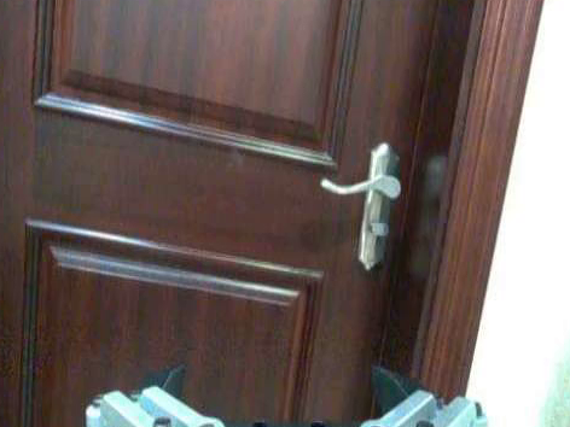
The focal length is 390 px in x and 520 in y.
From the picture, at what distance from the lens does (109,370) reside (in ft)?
1.98

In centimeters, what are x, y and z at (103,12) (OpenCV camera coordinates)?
(-26.0, -21.5, 55.8)

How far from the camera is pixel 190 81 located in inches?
22.99

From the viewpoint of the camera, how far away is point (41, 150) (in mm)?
559

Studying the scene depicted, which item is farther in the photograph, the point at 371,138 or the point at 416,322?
the point at 371,138

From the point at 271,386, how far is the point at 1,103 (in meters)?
0.52

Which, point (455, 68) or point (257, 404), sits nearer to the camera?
point (455, 68)

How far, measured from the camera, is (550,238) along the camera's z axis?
586 millimetres

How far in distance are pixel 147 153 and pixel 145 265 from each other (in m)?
0.13

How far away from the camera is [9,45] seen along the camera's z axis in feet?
1.77

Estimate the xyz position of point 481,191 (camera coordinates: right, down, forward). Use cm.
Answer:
(25.8, -2.1, 53.9)

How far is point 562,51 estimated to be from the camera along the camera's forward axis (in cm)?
56.3

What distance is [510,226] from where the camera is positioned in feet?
1.88

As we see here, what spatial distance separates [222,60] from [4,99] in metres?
0.32

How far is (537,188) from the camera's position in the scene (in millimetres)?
576

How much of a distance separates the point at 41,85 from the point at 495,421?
766mm

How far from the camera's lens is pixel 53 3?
54.6 cm

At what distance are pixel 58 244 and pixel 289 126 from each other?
0.38 m

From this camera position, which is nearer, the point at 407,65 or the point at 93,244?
the point at 93,244

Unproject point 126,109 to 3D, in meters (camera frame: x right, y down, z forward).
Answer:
(-0.234, -0.115, 0.573)

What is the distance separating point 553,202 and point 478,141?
14.6 centimetres
